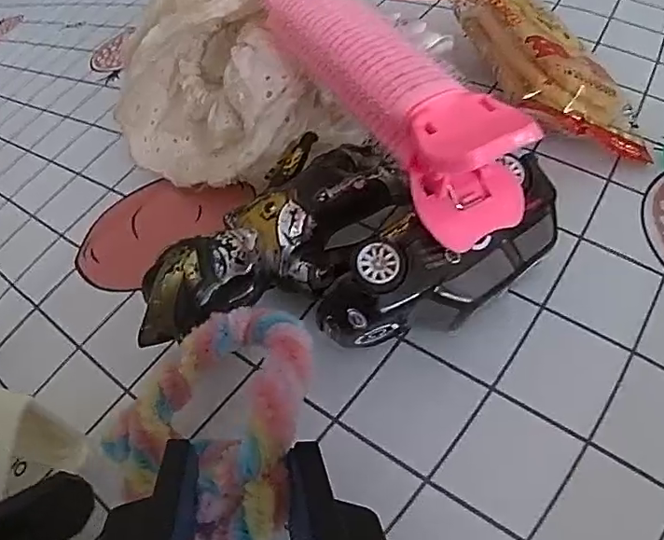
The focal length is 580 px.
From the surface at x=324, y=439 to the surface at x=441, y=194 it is 6.8 centimetres.
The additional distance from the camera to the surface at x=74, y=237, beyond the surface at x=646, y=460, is 9.6 centimetres.
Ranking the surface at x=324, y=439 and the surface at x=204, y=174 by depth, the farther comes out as the surface at x=204, y=174.
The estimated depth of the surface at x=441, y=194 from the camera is 13.3 centimetres.
